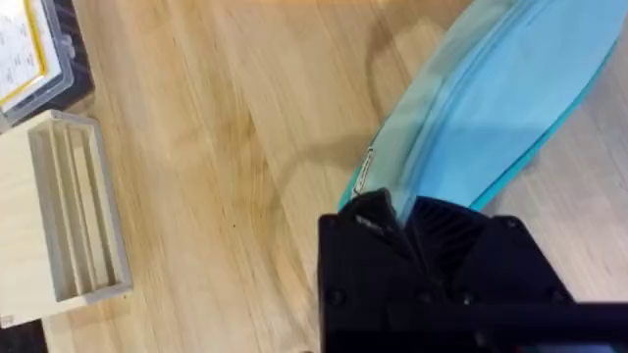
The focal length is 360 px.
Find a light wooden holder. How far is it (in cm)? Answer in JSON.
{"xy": [74, 210], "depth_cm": 34.0}
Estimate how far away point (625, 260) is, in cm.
23.0
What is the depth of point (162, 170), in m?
0.36
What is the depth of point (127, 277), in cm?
34.9
